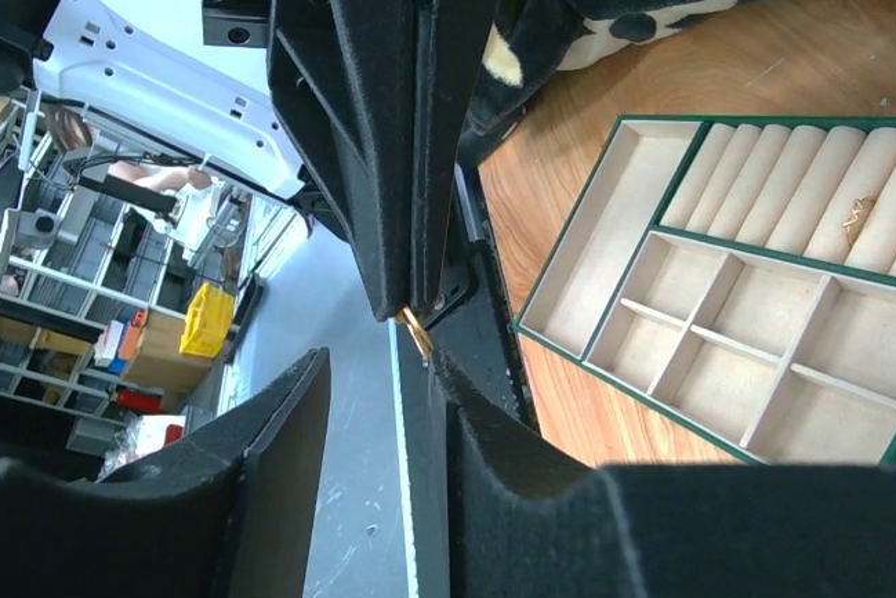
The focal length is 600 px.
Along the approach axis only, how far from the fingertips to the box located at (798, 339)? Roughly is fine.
6 centimetres from the fingertips.
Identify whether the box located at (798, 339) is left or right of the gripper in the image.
Right, judging by the image.
